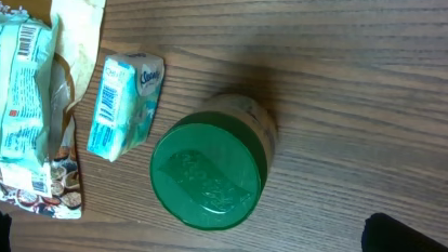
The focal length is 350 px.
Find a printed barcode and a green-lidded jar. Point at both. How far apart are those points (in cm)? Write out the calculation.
Printed barcode: pixel (28, 30), depth ≈ 27.6 cm
Green-lidded jar: pixel (211, 161), depth ≈ 19.2 cm
Offset across the image ≈ 16.6 cm
Depth offset = 27.6 - 19.2 = 8.4 cm
Distance = √(offset across the image² + depth offset²) = √(16.6² + 8.4²) = 18.6 cm
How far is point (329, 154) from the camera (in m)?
0.253
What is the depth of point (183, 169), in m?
0.199
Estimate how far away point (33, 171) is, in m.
0.299
